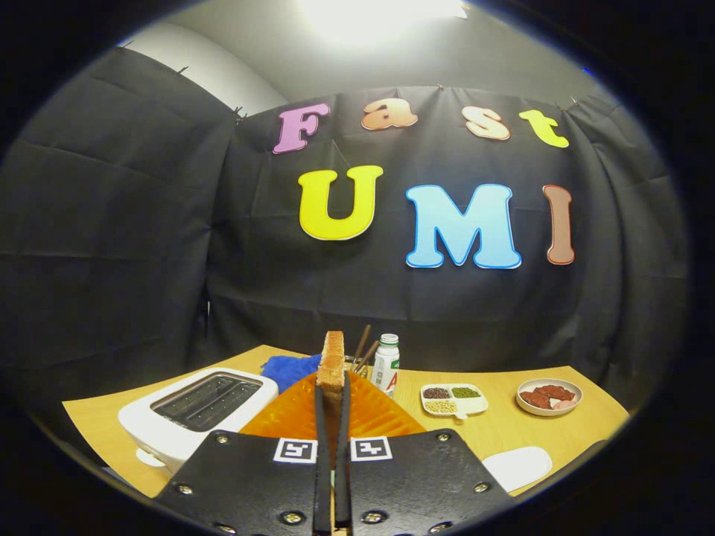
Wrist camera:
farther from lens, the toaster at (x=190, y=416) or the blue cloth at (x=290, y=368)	The blue cloth
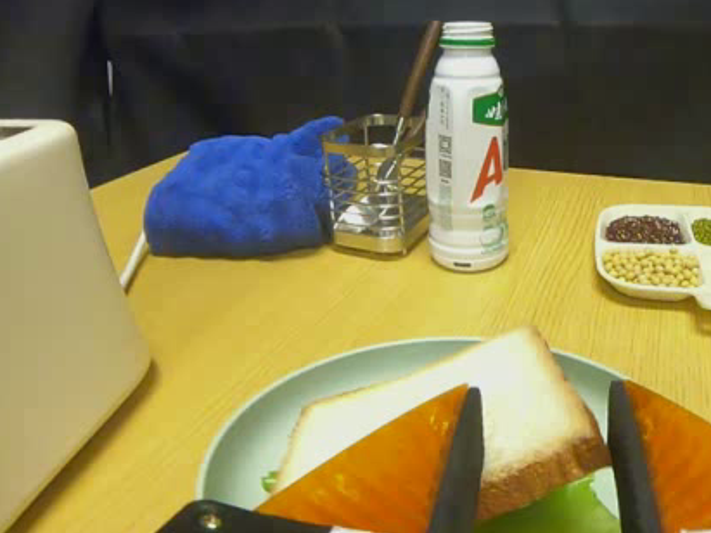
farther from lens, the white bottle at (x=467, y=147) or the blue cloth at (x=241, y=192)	The blue cloth
